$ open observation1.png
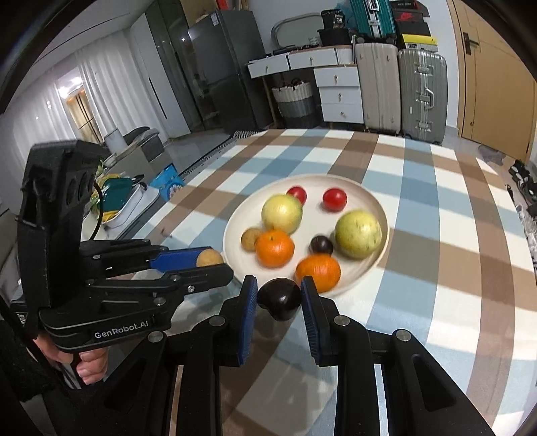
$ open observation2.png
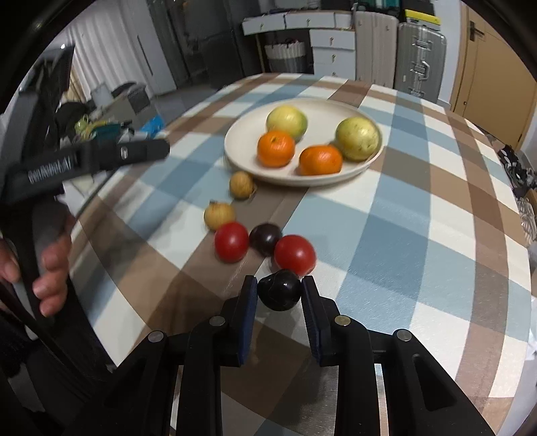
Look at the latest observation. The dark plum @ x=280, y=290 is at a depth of 11.4 centimeters.
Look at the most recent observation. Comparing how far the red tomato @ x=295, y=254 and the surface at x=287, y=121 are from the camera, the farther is the surface at x=287, y=121.
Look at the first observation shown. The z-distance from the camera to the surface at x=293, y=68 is 138.8 centimeters.
